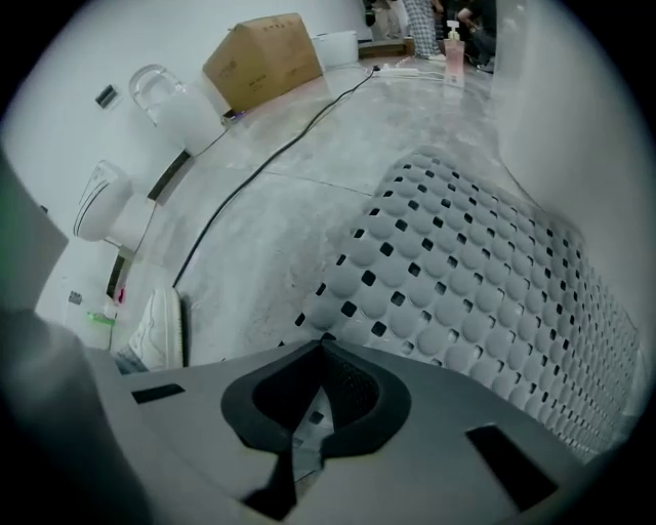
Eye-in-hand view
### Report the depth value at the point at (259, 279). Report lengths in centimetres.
I'd say 18.4 cm.

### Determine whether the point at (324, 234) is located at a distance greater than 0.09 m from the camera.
yes

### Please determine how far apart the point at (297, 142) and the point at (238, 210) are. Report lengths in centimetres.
Roughly 20.7 cm.

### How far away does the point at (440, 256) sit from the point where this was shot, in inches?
Approximately 4.6 in.

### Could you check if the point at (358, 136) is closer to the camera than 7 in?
no

